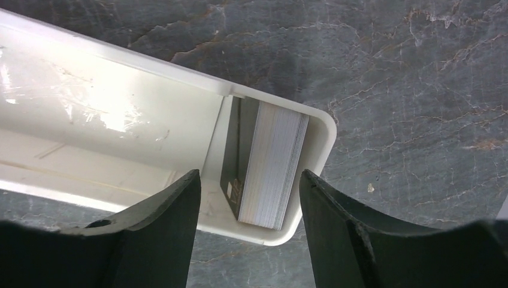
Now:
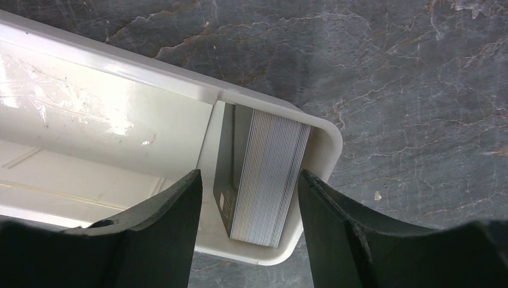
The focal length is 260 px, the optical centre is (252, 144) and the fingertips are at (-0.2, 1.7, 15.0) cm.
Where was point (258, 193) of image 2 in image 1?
[263, 179]
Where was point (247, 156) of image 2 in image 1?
[254, 144]
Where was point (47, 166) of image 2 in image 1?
[71, 158]
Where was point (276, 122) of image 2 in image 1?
[279, 113]
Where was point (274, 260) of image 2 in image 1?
[278, 240]
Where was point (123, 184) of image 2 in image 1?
[139, 175]
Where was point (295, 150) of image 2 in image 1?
[295, 139]
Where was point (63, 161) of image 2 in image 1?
[85, 155]
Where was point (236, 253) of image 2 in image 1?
[244, 234]
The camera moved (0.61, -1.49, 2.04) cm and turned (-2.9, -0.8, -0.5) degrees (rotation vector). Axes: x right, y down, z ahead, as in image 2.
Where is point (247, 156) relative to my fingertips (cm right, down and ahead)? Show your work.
Same point in image 1: (254, 144)
Lens distortion: small
Without the rotation = (254, 144) rotated by (2.9, 0.8, 0.5) degrees = (258, 131)
Disparity in y = 131 − 156 = -25 px
Pixels from centre = 131 − 144 = -13 px
Depth = (focal length × move down − pixels from centre × move ahead) ÷ disparity = (260 × (-1.49) − (-13) × 2.04) ÷ (-25) = (-387.4 − (-26.52)) ÷ (-25) = -360.88 ÷ (-25) = 14.4 cm
Right of the camera = (x − centre x) × depth ÷ focal length = (247 − 252) × 14.4 ÷ 260 = -0.3 cm
Down from the camera = (y − centre y) × depth ÷ focal length = (156 − 144) × 14.4 ÷ 260 = 0.7 cm
From the fingertips = (right, down, depth) − fingertips = (-0.3, 0.7, 14.4) − (-0.2, 1.7, 15.0) = (-0.1, -1.0, -0.6) cm
Between the fingers? maybe
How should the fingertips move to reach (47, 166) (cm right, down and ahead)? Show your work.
Same point in image 1: (71, 158)
Lens distortion: small
Without the rotation = (71, 158) rotated by (2.9, 0.8, 0.5) degrees = (77, 143)
Disparity in x = 77 − 47 = 30 px
Pixels from centre = 77 − 252 = -175 px
Depth = (focal length × move right − pixels from centre × move ahead) ÷ disparity = (260 × 0.61 − (-175) × 2.04) ÷ 30 = (158.6 − (-357)) ÷ 30 = 515.6 ÷ 30 = 17.2 cm
Right of the camera ≈ -13.8 cm
Down from the camera ≈ 1.4 cm
From the fingertips = (right, down, depth) − fingertips = (-13.8, 1.4, 17.2) − (-0.2, 1.7, 15.0) = (-13.6, -0.3, 2.2) cm
Between the fingers? no
